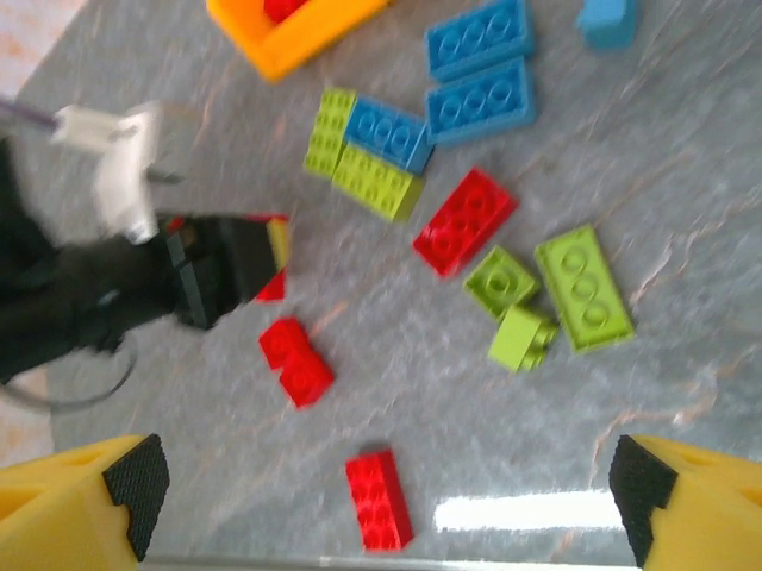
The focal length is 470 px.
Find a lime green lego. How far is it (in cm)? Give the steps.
Position in the image: (597, 321)
Opposite edges: (560, 235), (606, 345)
Size in the image = √((606 - 560)² + (345 - 235)²) = 119 px
Actual size ≈ 6.5 cm
Depth = focal length × actual size / size in the image = 470 × 6.5 / 119 = 25.7 cm
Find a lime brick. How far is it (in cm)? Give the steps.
Position in the image: (382, 187)
Opposite edges: (365, 206), (387, 163)
Size in the image = √((387 - 365)² + (206 - 163)²) = 48 px
Actual size ≈ 3.3 cm
Depth = focal length × actual size / size in the image = 470 × 3.3 / 48 = 32.3 cm
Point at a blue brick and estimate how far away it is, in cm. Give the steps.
Position in the image: (485, 36)
Opposite edges: (429, 56), (530, 22)
Size in the image = √((530 - 429)² + (56 - 22)²) = 107 px
Actual size ≈ 6.5 cm
Depth = focal length × actual size / size in the image = 470 × 6.5 / 107 = 28.6 cm
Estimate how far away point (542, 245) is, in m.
0.267
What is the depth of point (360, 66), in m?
0.358
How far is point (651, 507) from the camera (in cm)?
8.1
